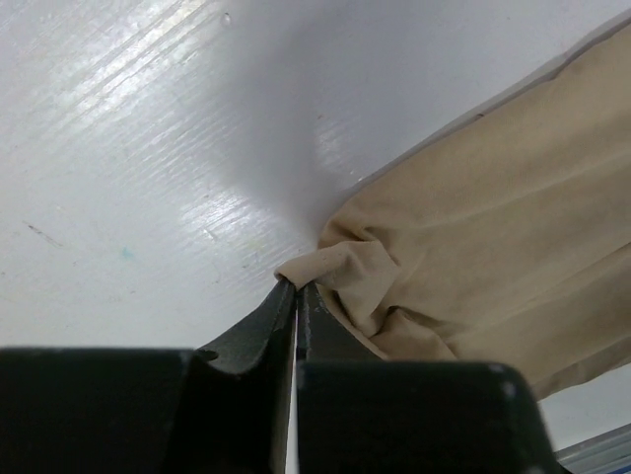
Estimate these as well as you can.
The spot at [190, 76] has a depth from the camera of 14 centimetres.
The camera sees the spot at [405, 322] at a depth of 20 centimetres.
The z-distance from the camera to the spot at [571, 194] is 18 centimetres.
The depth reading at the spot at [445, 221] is 17 centimetres.
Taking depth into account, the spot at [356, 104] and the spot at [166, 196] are 9 centimetres apart.
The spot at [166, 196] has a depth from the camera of 16 centimetres.
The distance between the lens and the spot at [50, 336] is 19 centimetres.
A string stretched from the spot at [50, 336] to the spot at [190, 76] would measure 15 centimetres.
